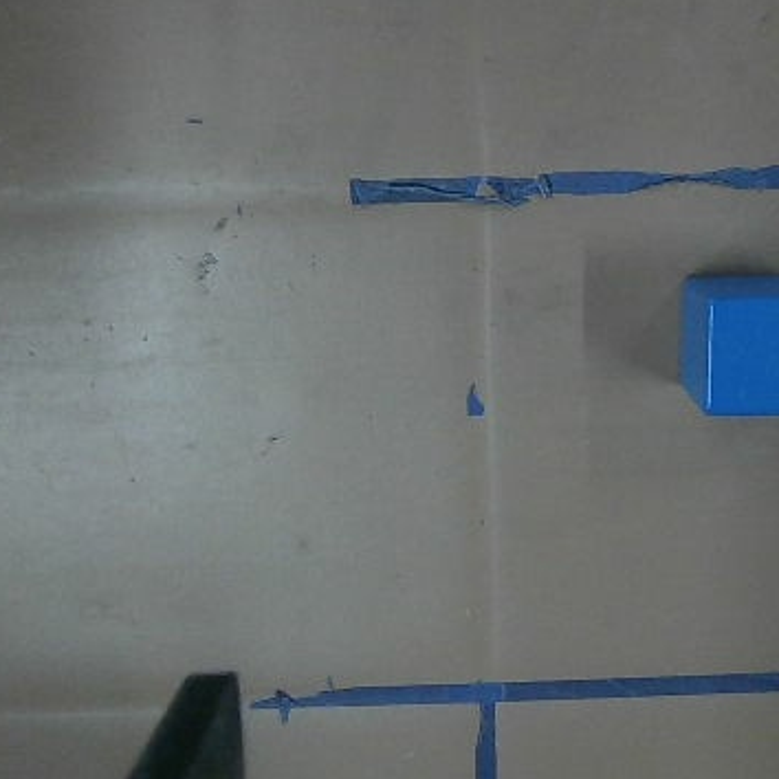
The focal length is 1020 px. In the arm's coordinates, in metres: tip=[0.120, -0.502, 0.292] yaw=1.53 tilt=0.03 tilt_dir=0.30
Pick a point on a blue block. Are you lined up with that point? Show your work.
Blue block: at (758, 333)
Spot straight below the gripper: (493, 361)
Error right in the image ≈ 0.102 m
Error up in the image ≈ 0.018 m
Image right, in the arm's axes = (cos(yaw), sin(yaw)) = (cos(1.53), sin(1.53)) = (0.041, 0.999)
Image up, in the arm's axes = (-sin(yaw), cos(yaw)) = (-0.999, 0.041)
Move = error right × image right + error up × image up = 0.102 × (0.041, 0.999) + 0.018 × (-0.999, 0.041) = (-0.014, 0.103) m
Target = tip + move = (0.120, -0.502) + (-0.014, 0.103) = (0.106, -0.399) m
Length of the move = √((-0.014)² + 0.103²) = 0.104 m
Lined up (within 0.02 m)? 0.104 ≥ 0.02, so no
